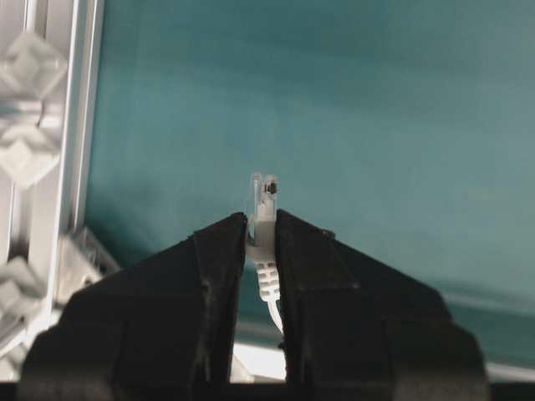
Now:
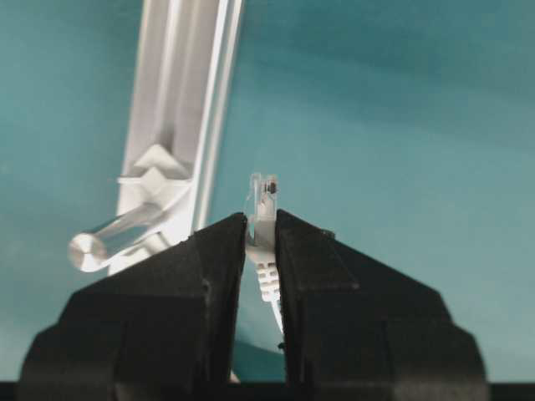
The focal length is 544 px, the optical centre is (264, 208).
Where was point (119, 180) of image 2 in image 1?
out of view
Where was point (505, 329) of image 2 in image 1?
[385, 205]
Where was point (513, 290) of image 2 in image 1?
[389, 167]
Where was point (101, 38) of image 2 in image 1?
out of view
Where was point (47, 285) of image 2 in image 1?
out of view
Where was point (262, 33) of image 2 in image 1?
out of view
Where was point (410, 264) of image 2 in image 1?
[294, 151]
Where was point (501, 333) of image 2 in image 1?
[382, 210]
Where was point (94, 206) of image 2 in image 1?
out of view
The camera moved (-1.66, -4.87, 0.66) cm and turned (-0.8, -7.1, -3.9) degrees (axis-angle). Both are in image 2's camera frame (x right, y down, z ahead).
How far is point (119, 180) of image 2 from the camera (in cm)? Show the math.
Same point in image 1: out of view, so can't triangulate
Estimated depth: about 20.0 cm
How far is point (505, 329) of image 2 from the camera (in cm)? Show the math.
Same point in image 1: (385, 205)
Lens distortion: small
Corrected for the turn = (385, 205) rotated by (0.8, 7.1, 3.9) degrees = (458, 208)
Parallax in y = 208 - 329 = -121 px
Pixels from centre = 208 - 208 = 0 px
Depth = (focal length * move down - pixels from centre * move ahead) / parallax = (544 * (-4.87) - 0 * 0.66) / (-121) = (-2649.28 - 0) / (-121) = -2649.28 / (-121) = 21.9 cm
